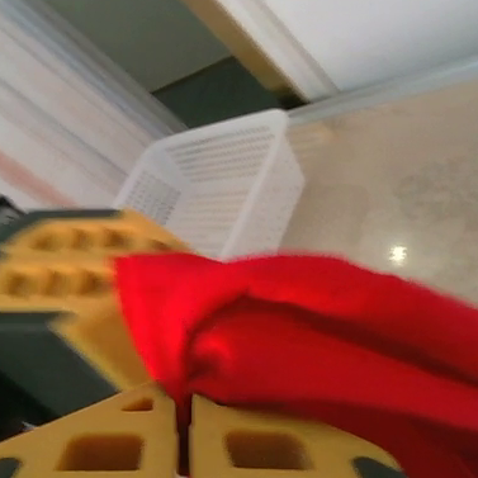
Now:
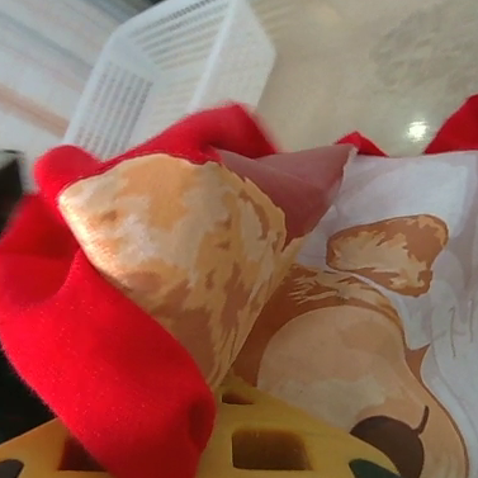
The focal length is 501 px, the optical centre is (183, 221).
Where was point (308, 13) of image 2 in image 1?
[334, 150]
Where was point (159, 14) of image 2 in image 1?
[198, 136]
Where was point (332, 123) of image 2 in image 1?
[360, 247]
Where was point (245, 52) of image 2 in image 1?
[282, 178]
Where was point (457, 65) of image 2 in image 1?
[472, 210]
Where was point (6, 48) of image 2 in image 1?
[52, 149]
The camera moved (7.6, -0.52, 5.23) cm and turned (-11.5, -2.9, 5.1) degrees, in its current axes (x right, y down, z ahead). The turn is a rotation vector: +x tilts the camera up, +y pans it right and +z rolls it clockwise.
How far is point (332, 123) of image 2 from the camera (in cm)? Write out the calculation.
Match in image 1: (360, 247)
Lens distortion: small
With the camera's turn undone = (360, 247) rotated by (11.5, 2.9, -5.1) degrees = (389, 128)
Disparity in x = 389 - 332 = 57 px
Pixels from centre = 389 - 183 = 206 px
Depth = (focal length * move right - pixels from centre * move ahead) / disparity = (501 * 7.6 - 206 * 5.23) / 57 = (3807.6 - 1077.38) / 57 = 2730.22 / 57 = 47.9 cm
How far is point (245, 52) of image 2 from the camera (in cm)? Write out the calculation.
Match in image 1: (282, 178)
Lens distortion: small
With the camera's turn undone = (282, 178) rotated by (11.5, 2.9, -5.1) degrees = (304, 62)
Disparity in x = 304 - 245 = 59 px
Pixels from centre = 304 - 183 = 121 px
Depth = (focal length * move right - pixels from centre * move ahead) / disparity = (501 * 7.6 - 121 * 5.23) / 59 = (3807.6 - 632.83) / 59 = 3174.77 / 59 = 53.8 cm
